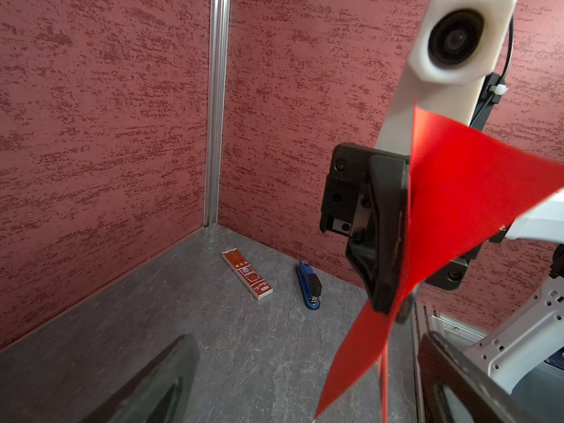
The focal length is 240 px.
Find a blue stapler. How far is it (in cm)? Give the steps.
Location: (309, 284)
Edges: (304, 260), (316, 309)
Span in the image = sqrt((316 - 304)^2 + (309 - 260)^2) = 50 px
True span ≈ 14.1 cm
Distance from the camera = focal length * true span / span in the image = 240 * 14.1 / 50 = 67.7 cm
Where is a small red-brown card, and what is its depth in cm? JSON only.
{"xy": [255, 282], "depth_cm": 64.8}
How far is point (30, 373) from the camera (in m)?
0.385
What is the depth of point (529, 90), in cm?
50.4
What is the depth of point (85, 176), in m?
0.464
